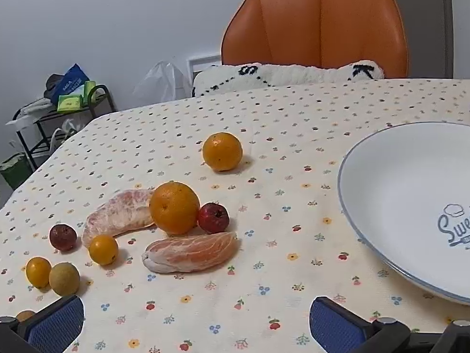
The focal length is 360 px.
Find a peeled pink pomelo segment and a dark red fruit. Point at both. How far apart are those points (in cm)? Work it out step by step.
Peeled pink pomelo segment: at (127, 211), depth ≈ 32.0 cm
Dark red fruit: at (212, 215), depth ≈ 27.7 cm
Offset across the image ≈ 7.5 cm
Depth offset = 32.0 − 27.7 = 4.3 cm
Straight-line distance = √(offset across the image² + depth offset²) = √(7.5² + 4.3²) = 8.6 cm
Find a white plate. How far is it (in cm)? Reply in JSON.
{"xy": [462, 209], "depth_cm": 22.2}
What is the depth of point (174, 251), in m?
0.251
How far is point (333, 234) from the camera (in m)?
0.251
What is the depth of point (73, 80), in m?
1.839
